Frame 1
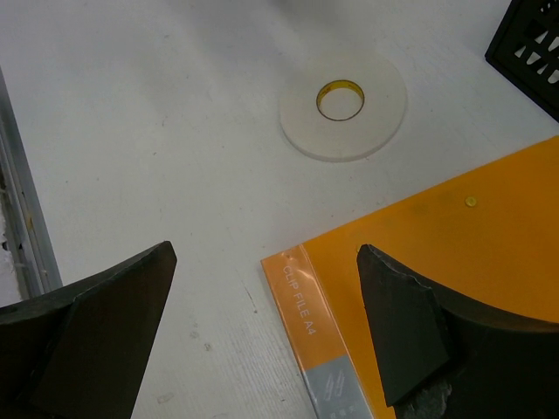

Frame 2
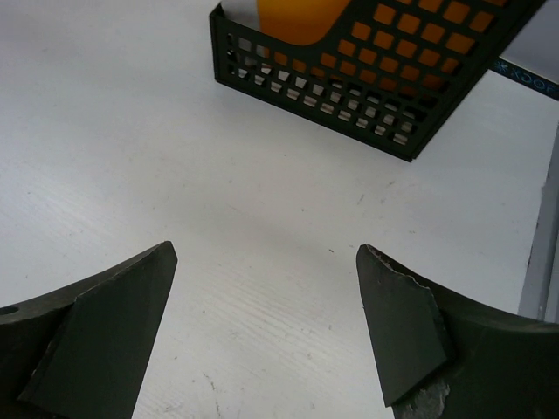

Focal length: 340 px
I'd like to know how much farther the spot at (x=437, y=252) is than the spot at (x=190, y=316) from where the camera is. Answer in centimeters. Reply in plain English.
The spot at (x=437, y=252) is more remote from the camera than the spot at (x=190, y=316) by 4.9 cm.

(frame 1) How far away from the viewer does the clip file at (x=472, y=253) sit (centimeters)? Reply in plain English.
The clip file at (x=472, y=253) appears at a camera distance of 24.0 cm.

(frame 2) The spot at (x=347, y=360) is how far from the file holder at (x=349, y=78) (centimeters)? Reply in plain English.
The straight-line distance between the file holder at (x=349, y=78) and the spot at (x=347, y=360) is 26.5 cm.

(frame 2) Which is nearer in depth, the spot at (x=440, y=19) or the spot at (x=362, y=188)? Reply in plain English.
The spot at (x=440, y=19) and the spot at (x=362, y=188) differ in depth, and the closer of them is the spot at (x=440, y=19).

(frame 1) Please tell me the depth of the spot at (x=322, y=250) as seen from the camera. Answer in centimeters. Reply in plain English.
The spot at (x=322, y=250) appears at a camera distance of 26.1 cm.

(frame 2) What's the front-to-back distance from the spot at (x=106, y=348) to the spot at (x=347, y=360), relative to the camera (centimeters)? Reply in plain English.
Relative to the camera, the spot at (x=347, y=360) is deeper than the spot at (x=106, y=348) by 20.7 cm.

